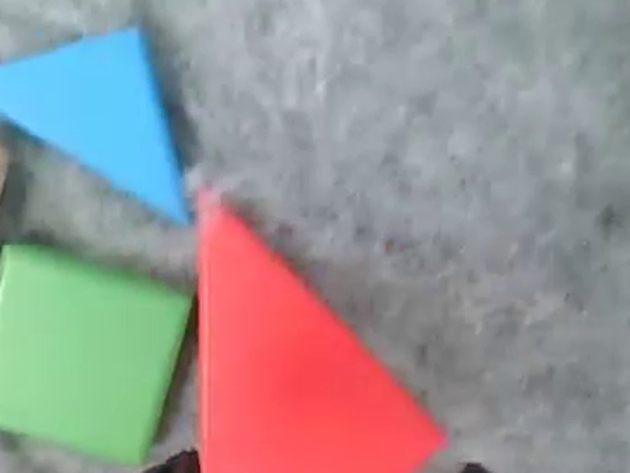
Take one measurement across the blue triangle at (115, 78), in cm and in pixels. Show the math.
Actual size ~ 2.3 cm
Opposite edges: (70, 153), (142, 34)
Size in pixels = sqrt((142 - 70)**2 + (153 - 34)**2) = 139 px
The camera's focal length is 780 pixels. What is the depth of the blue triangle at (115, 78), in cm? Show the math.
Distance from the camera = focal length * actual size / size in pixels = 780 * 2.3 / 139 = 12.9 cm
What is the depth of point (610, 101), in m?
0.140
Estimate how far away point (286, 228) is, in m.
0.147
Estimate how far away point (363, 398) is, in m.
0.151
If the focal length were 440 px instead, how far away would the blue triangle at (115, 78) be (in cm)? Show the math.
Distance from the camera = focal length * actual size / size in pixels = 440 * 2.3 / 139 = 7.3 cm
